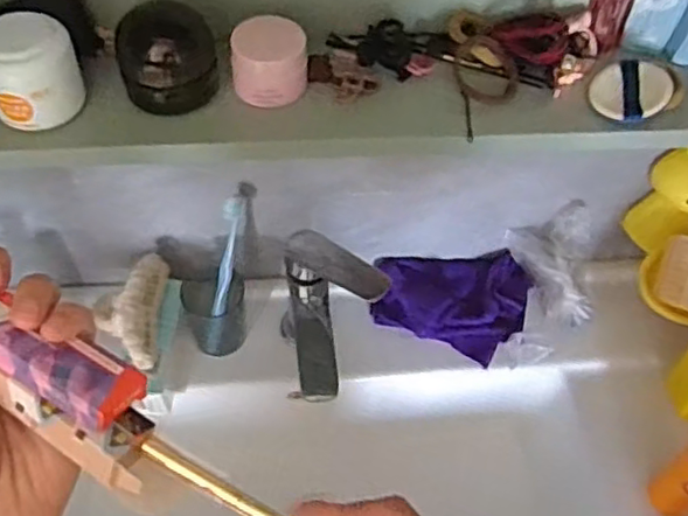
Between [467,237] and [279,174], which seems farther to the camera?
[467,237]

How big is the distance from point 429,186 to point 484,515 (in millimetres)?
364

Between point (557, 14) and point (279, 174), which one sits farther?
point (279, 174)

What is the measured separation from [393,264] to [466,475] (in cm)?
25.0

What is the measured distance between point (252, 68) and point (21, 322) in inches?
9.92

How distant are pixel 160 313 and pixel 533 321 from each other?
1.267 ft

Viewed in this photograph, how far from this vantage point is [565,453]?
0.754m

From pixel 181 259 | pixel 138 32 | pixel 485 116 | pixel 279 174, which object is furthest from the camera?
pixel 181 259

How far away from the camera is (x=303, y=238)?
2.203 feet

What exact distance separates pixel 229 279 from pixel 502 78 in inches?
13.40

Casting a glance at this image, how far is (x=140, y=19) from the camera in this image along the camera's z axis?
1.513ft

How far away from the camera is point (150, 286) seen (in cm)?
72.6

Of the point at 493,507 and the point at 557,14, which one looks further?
the point at 493,507

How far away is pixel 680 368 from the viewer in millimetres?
722

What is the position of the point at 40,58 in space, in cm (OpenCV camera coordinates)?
(-18.5, -12.1, 45.0)

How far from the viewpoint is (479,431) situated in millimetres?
822

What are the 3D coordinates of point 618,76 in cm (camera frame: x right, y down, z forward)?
(19.0, -12.6, 51.5)

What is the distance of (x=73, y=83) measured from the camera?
474 millimetres

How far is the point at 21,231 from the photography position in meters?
0.723

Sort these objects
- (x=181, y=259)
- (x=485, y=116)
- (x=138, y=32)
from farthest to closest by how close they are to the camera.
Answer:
(x=181, y=259) → (x=485, y=116) → (x=138, y=32)

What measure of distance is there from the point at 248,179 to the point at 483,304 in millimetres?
280

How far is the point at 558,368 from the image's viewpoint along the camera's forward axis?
766mm

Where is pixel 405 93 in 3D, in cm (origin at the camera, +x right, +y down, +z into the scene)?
(4.4, -11.6, 52.5)
